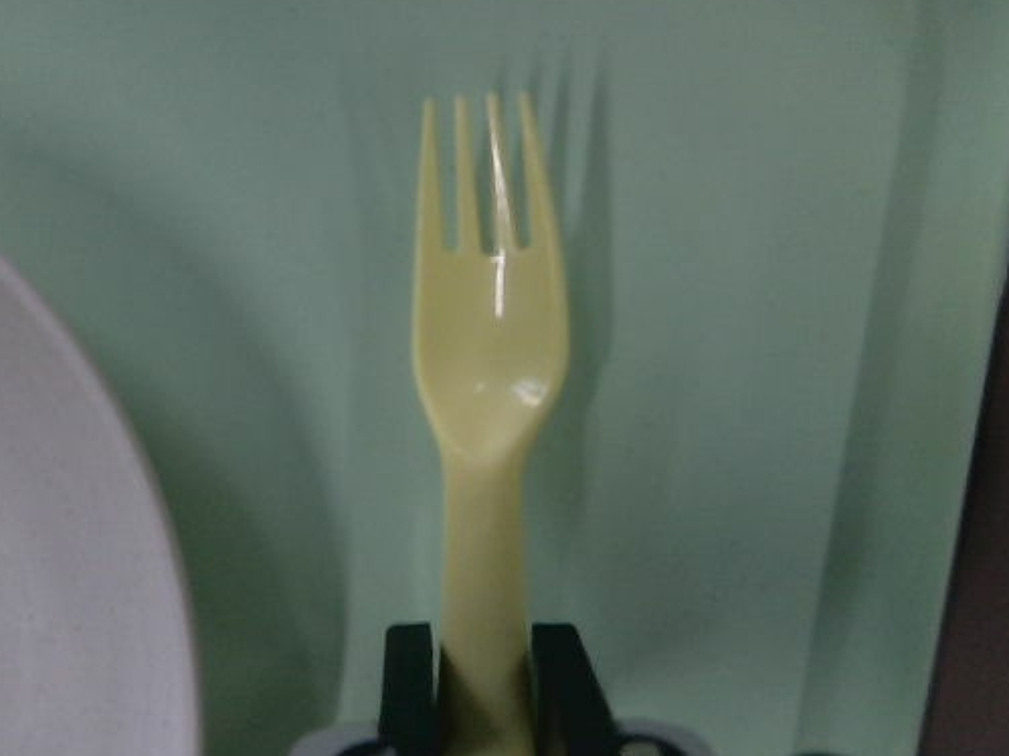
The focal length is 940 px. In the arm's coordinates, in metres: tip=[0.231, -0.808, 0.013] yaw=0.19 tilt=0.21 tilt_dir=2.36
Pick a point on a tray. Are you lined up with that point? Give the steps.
Tray: at (158, 71)
Going straight down, the gripper lands at: (482, 684)
Offset right in the image: about -0.056 m
Offset up in the image: about 0.111 m
Image right, in the arm's axes = (cos(yaw), sin(yaw)) = (cos(0.19), sin(0.19)) = (0.982, 0.189)
Image up, in the arm's axes = (-sin(yaw), cos(yaw)) = (-0.189, 0.982)
Move = offset right * image right + offset up * image up = -0.056 * (0.982, 0.189) + 0.111 * (-0.189, 0.982) = (-0.076, 0.098) m
New position = tip + move = (0.231, -0.808) + (-0.076, 0.098) = (0.155, -0.710) m
Distance to move = sqrt((-0.076)^2 + 0.098^2) = 0.124 m
Lined up (within 0.02 m)? 0.124 >= 0.02, so no
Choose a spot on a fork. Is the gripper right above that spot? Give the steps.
Fork: at (492, 324)
Going straight down, the gripper lands at: (482, 684)
Offset right in the image: about 0.005 m
Offset up in the image: about 0.061 m
Image right, in the arm's axes = (cos(yaw), sin(yaw)) = (cos(0.19), sin(0.19)) = (0.982, 0.189)
Image up, in the arm's axes = (-sin(yaw), cos(yaw)) = (-0.189, 0.982)
Move = offset right * image right + offset up * image up = 0.005 * (0.982, 0.189) + 0.061 * (-0.189, 0.982) = (-0.007, 0.061) m
New position = tip + move = (0.231, -0.808) + (-0.007, 0.061) = (0.224, -0.747) m
Distance to move = sqrt((-0.007)^2 + 0.061^2) = 0.061 m
Lined up (within 0.02 m)? 0.061 >= 0.02, so no
